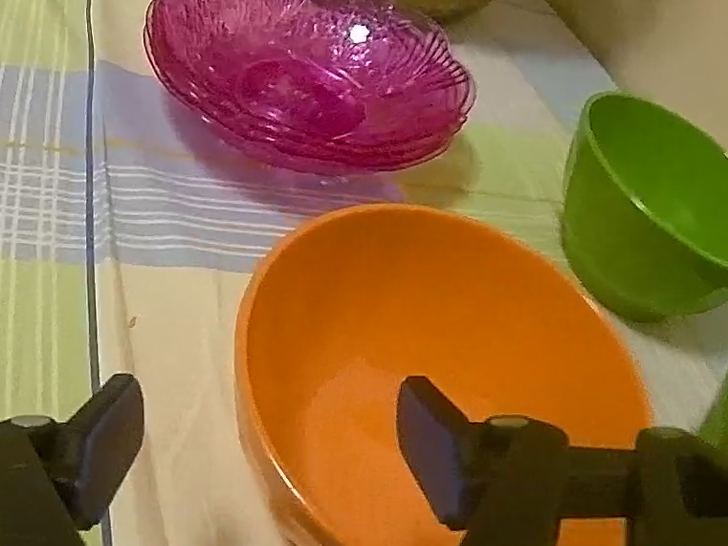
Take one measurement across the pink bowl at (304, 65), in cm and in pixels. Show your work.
True span: about 17.6 cm
Opposite edges: (149, 9), (457, 130)
Span in pixels = sqrt((457 - 149)^2 + (130 - 9)^2) = 331 px
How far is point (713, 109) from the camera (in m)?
0.498
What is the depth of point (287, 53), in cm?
43.0
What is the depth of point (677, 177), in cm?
40.5
